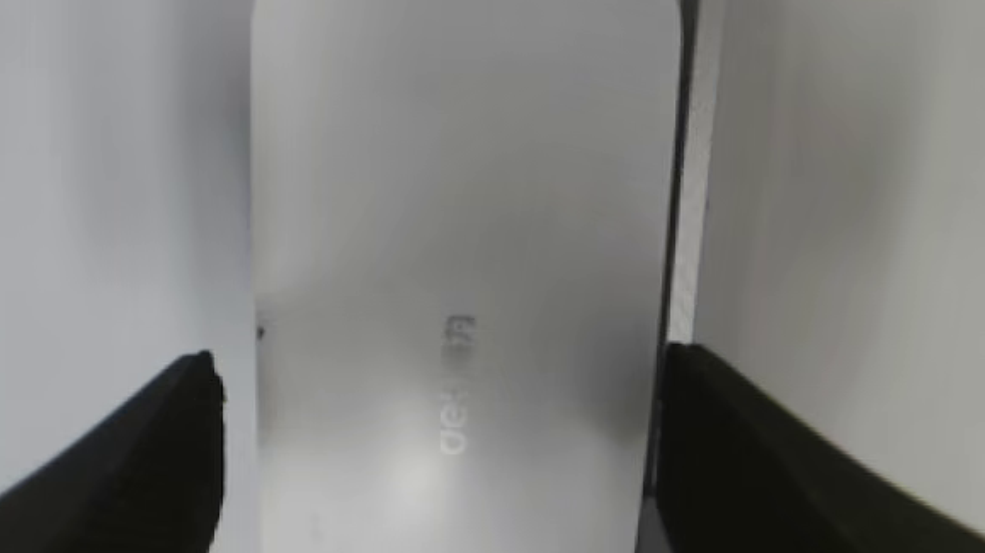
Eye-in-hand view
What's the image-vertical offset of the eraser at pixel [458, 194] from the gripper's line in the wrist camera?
Up by 2.6 cm.

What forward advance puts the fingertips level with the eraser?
1.9 cm.

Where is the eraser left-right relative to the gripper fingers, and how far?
Right by 0.4 cm.

